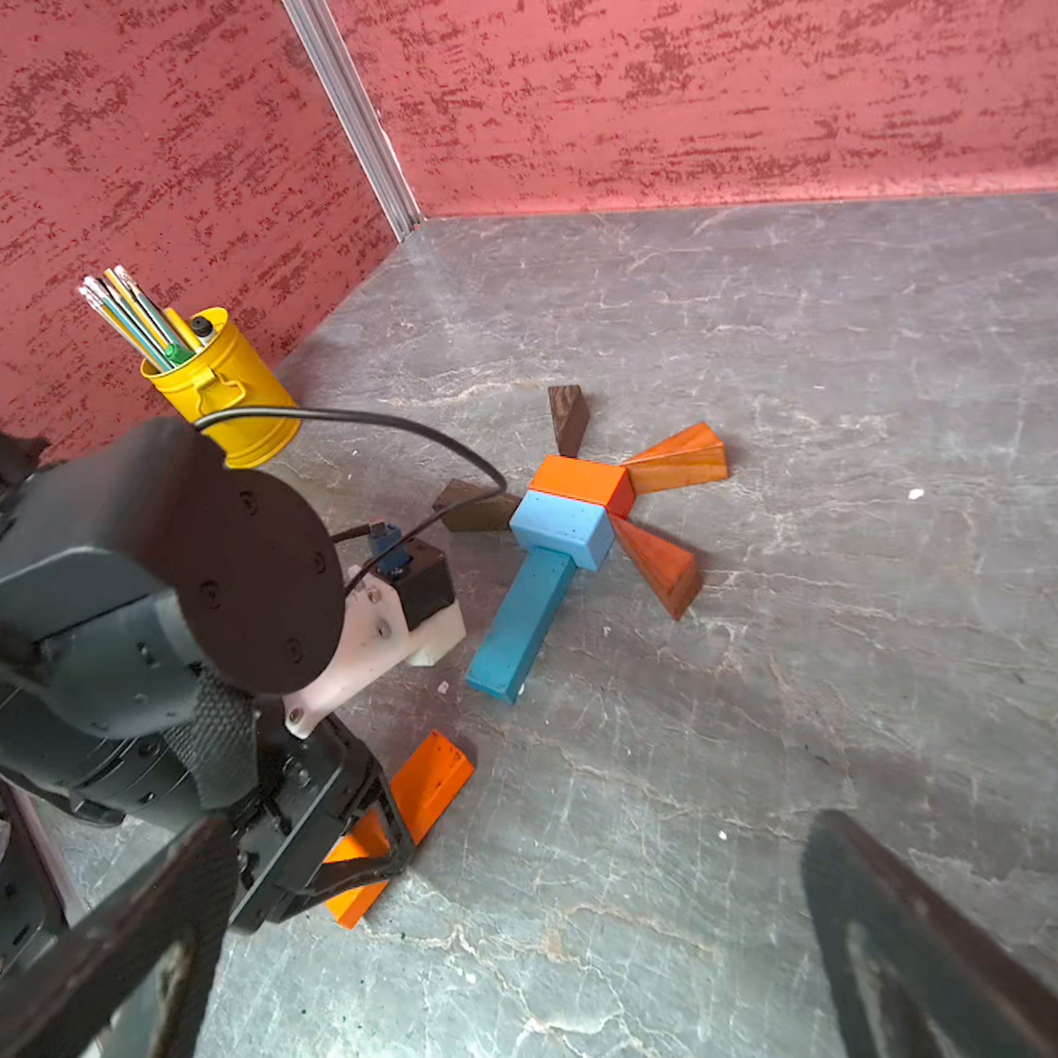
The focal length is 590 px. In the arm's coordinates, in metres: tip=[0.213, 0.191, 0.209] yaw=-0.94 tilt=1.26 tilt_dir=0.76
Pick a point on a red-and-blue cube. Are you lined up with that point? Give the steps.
Red-and-blue cube: pixel (576, 514)
Spot straight below the gripper: (695, 1019)
Gap right in the image ~ -0.022 m
Gap up in the image ~ 0.228 m
Image right, in the arm's axes = (cos(yaw), sin(yaw)) = (cos(-0.94), sin(-0.94)) = (0.590, -0.808)
Image up, in the arm's axes = (-sin(yaw), cos(yaw)) = (0.808, 0.590)
Move = gap right * image right + gap up * image up = -0.022 * (0.590, -0.808) + 0.228 * (0.808, 0.590) = (0.171, 0.152) m
Target = tip + move = (0.213, 0.191) + (0.171, 0.152) = (0.384, 0.343) m
Distance to move = sqrt(0.171**2 + 0.152**2) = 0.229 m
Lined up (within 0.02 m)? 0.229 >= 0.02, so no
